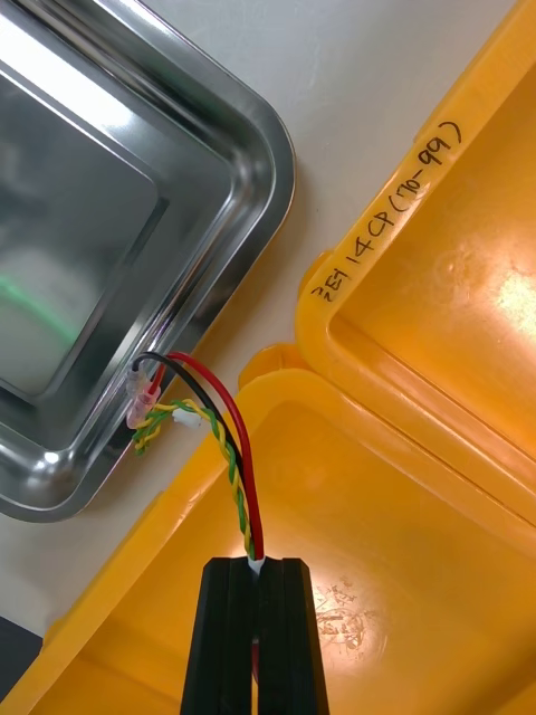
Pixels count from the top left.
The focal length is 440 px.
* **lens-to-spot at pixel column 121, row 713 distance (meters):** 0.313
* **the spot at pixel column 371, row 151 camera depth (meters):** 0.218
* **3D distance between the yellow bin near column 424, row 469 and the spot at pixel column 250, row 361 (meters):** 0.106
